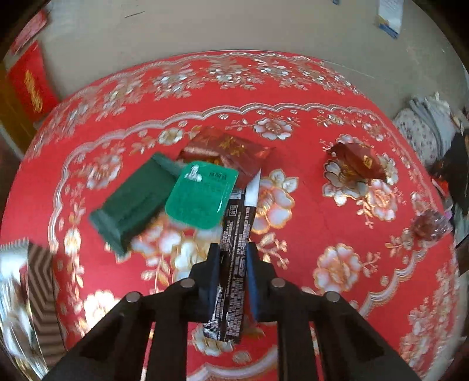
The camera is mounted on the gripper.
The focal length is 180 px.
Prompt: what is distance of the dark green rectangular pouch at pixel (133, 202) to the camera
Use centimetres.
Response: 13.3

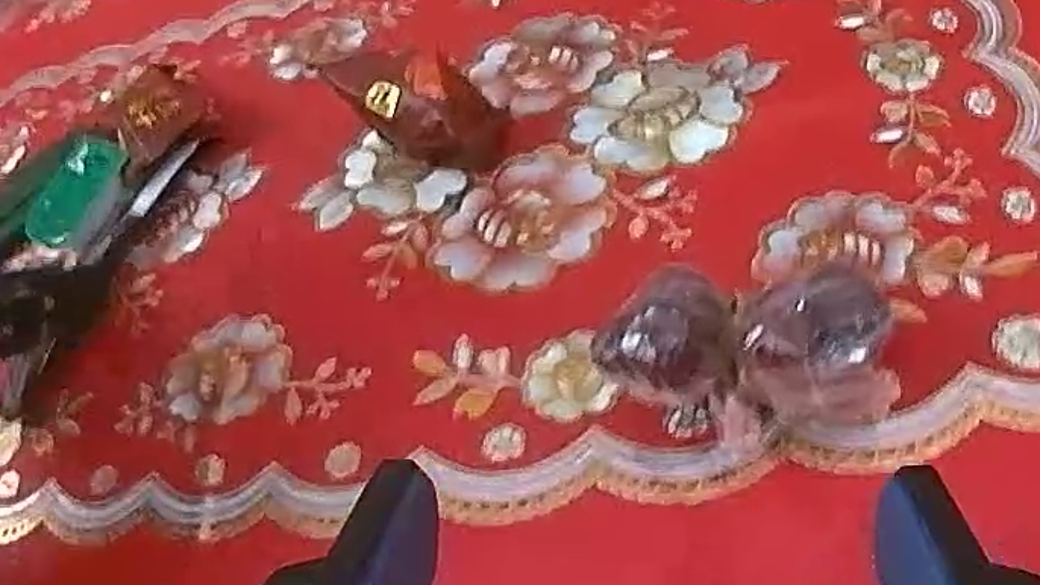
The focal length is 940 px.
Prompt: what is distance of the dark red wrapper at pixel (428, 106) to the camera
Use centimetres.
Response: 29.9

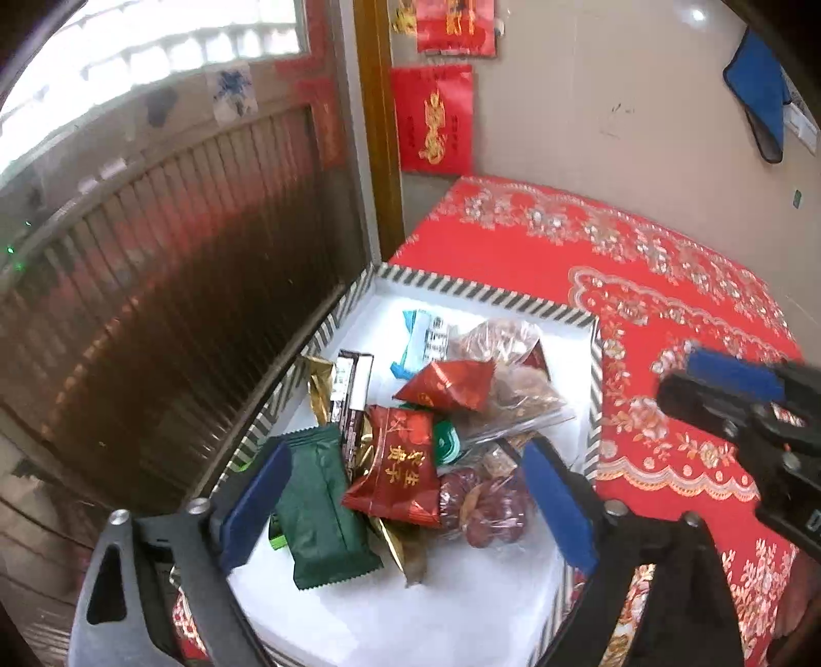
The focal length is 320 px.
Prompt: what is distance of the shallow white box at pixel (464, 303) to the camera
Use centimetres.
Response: 29.5

